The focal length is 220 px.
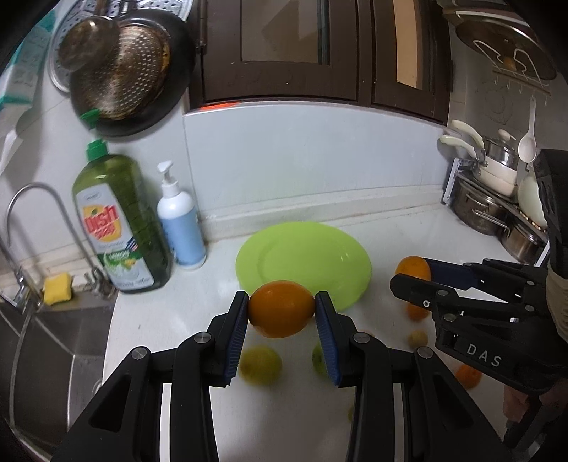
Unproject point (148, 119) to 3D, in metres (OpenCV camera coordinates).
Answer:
(-0.209, -0.191, 0.257)

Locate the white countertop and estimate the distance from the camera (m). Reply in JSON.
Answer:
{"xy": [408, 235], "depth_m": 0.442}

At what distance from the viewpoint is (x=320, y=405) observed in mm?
189

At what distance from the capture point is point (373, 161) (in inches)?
17.50

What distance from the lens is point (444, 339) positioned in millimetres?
73

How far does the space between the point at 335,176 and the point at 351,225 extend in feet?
0.379

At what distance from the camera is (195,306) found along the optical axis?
30.3cm

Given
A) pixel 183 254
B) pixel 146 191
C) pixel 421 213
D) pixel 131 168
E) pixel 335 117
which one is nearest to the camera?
pixel 131 168

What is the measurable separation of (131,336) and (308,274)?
0.301 m

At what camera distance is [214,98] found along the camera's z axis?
13.33 inches

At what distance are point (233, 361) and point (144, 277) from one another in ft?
0.975

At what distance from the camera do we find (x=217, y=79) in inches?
12.51

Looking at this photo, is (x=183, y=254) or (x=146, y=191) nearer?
(x=146, y=191)

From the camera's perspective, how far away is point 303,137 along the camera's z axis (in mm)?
373

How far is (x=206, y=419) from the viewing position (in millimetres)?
41

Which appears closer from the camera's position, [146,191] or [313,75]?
[146,191]

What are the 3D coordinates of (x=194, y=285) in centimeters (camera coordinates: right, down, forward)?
(-14.3, 7.3, 33.4)

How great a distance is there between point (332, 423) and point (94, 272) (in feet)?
1.440
